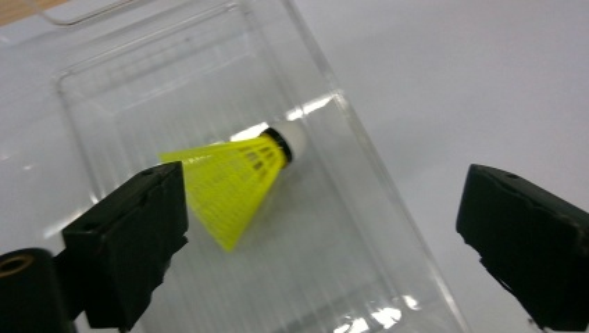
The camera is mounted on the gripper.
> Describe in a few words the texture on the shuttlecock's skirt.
A fine ribbed, mesh-like grid
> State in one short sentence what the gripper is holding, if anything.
The gripper isn't holding anything; its jaws are open and empty.
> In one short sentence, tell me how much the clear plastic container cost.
The photo can't show what the container cost.
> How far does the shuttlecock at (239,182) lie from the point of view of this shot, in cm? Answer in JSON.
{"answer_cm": 17}
